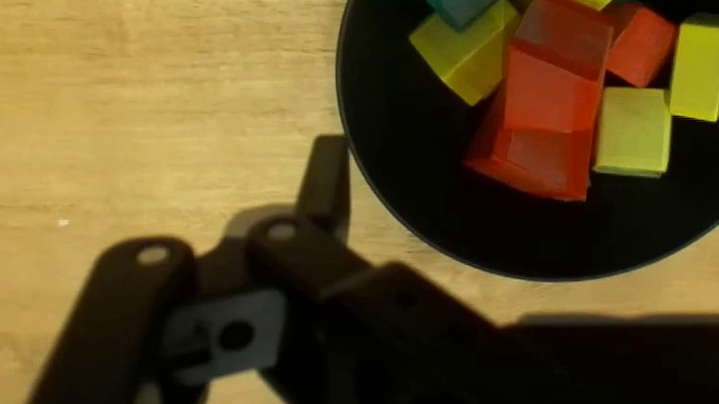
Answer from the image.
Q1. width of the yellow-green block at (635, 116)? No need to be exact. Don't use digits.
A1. Three centimetres

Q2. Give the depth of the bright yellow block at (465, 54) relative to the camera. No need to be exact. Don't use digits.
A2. Twenty-eight centimetres

